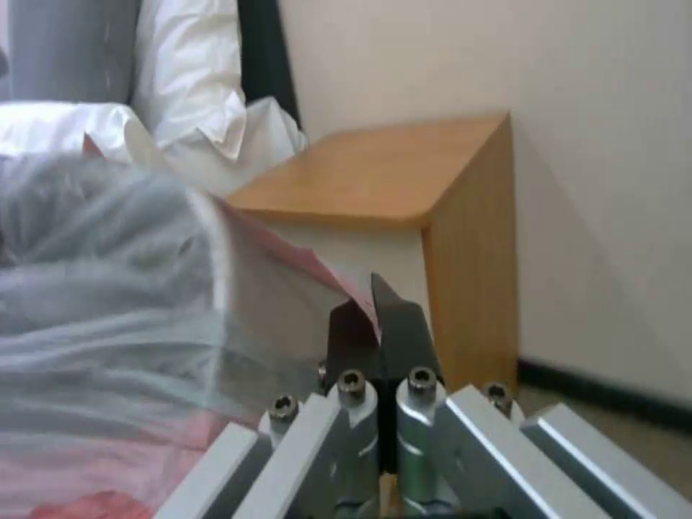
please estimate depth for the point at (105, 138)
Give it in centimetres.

40.9 centimetres

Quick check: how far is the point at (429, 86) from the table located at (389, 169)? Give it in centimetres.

23.1 centimetres

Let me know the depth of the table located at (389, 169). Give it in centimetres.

49.9 centimetres

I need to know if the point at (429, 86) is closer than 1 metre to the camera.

yes

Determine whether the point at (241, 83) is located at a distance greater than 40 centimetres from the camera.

yes

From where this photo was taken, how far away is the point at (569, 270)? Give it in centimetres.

61.9 centimetres

